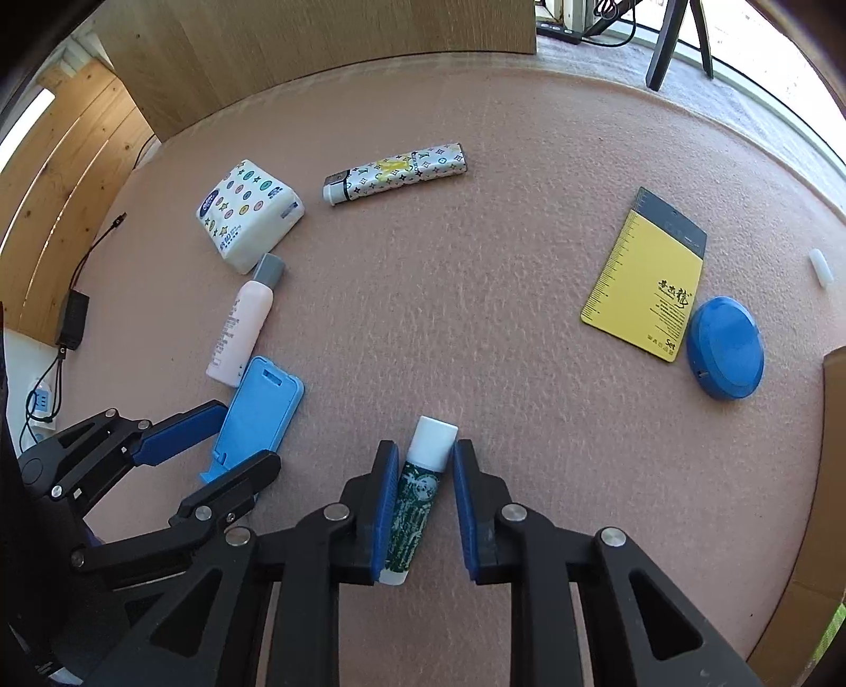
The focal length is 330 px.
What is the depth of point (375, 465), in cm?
10.4
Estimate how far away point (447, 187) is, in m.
0.155
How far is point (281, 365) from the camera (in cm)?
15.1
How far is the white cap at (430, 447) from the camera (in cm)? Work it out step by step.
Real span ≈ 1.9 cm
Edge pixels: (423, 468), (440, 420)
Apparent span = √((440 − 423)² + (468 − 420)²) = 51 px
Depth = focal length × real span ÷ apparent span = 330 × 1.9 ÷ 51 = 12.3 cm
